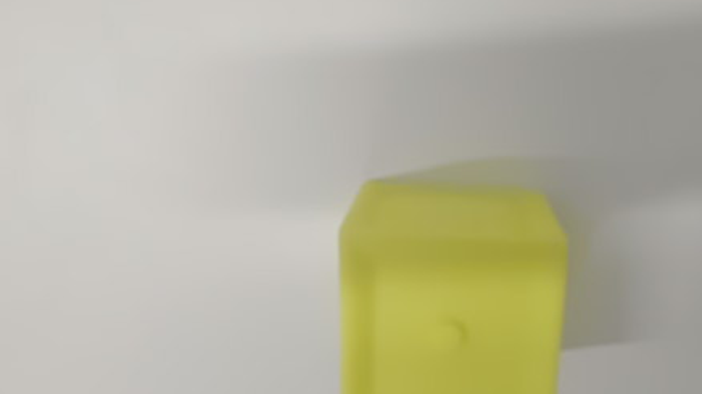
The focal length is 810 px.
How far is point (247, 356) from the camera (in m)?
0.256
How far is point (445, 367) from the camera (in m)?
0.197
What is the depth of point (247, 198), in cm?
24.2
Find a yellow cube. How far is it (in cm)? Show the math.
Pixel: (453, 270)
Edge pixels: (343, 308), (562, 317)
Apparent span = sqrt((562 - 343)^2 + (317 - 308)^2) = 219 px
Actual span: about 5.2 cm
Distance from the camera = focal length * actual span / apparent span = 810 * 5.2 / 219 = 19.2 cm
